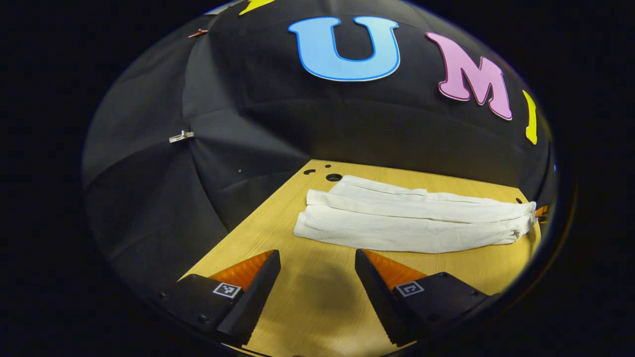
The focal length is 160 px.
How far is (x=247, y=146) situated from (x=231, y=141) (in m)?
0.080

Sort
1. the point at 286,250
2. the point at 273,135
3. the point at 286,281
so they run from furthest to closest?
the point at 273,135
the point at 286,250
the point at 286,281

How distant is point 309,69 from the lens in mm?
387

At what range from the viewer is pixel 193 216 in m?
0.614

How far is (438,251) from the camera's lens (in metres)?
0.208

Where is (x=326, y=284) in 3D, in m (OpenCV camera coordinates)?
(0.014, 0.176, 0.190)

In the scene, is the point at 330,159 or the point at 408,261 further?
the point at 330,159

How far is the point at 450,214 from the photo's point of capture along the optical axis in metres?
0.285

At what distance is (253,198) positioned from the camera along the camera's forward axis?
2.460ft

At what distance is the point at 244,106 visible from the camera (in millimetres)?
559

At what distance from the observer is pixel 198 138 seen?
0.556 m

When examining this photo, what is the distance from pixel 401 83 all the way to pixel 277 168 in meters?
0.638

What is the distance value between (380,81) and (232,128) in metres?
0.609

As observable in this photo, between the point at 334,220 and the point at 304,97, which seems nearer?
the point at 334,220

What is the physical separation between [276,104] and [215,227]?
2.531ft

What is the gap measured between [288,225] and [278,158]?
0.459m

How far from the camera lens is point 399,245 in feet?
0.797

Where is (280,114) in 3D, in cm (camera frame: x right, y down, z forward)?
(-14.8, -30.0, 56.8)

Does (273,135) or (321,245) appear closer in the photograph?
(321,245)

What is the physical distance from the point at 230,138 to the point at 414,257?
0.778 m

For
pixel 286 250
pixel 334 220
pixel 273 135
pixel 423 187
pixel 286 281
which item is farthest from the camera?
pixel 273 135

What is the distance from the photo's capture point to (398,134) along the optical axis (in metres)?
0.474

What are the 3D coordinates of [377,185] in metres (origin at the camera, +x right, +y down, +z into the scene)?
(0.173, 0.014, 0.435)
